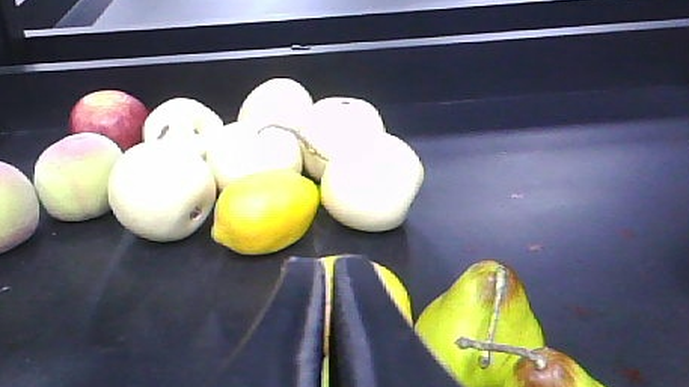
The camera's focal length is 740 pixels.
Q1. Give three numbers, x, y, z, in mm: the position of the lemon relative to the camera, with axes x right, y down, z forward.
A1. [-42, 62, 578]

